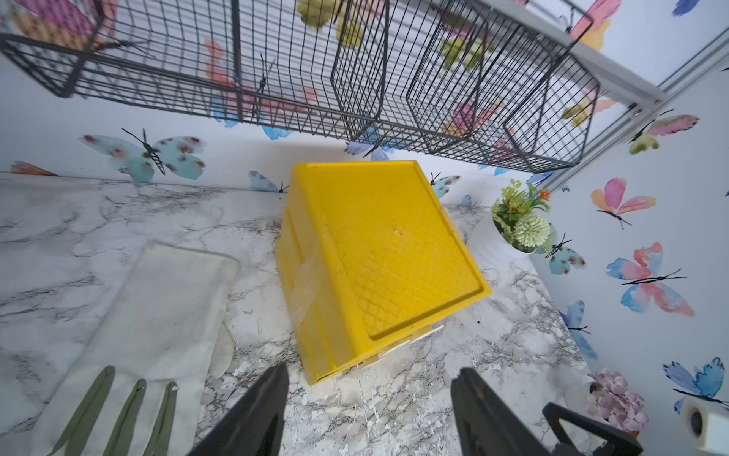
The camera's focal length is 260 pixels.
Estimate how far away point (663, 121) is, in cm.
54.1
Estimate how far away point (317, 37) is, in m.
0.32
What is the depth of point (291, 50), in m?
0.33
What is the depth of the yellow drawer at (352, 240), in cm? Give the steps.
Physical span ≈ 19.8 cm
Endpoints: (315, 163), (402, 342)
Span in the image = √((402 − 315)² + (342 − 163)²) = 199 px
Depth = focal length × physical span / span in the image = 260 × 19.8 / 199 = 25.9 cm
